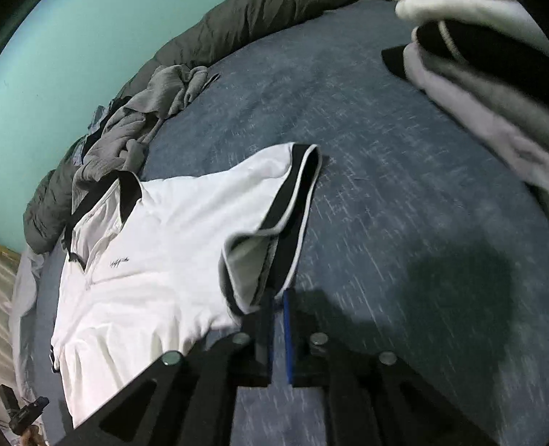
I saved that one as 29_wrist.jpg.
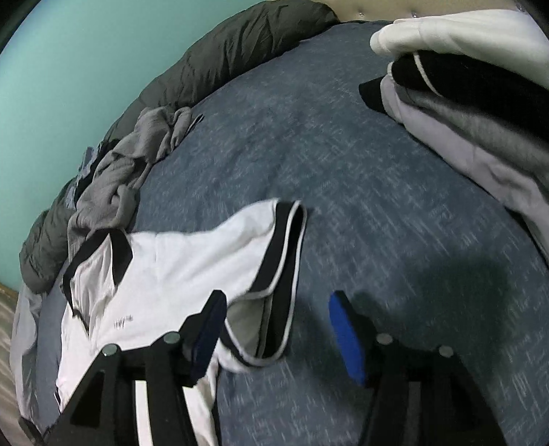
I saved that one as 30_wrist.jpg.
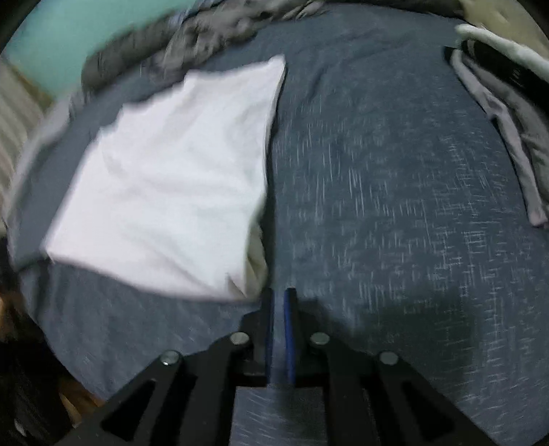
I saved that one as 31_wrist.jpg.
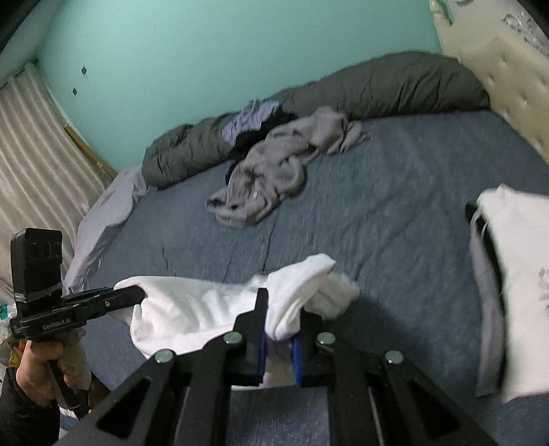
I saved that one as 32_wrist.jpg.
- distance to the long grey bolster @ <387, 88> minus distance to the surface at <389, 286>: 273 millimeters
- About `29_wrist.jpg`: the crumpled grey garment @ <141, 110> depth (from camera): 432 millimeters
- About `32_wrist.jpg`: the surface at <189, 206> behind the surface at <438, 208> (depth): 477 millimeters
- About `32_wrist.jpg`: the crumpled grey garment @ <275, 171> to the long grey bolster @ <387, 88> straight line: 530 millimeters
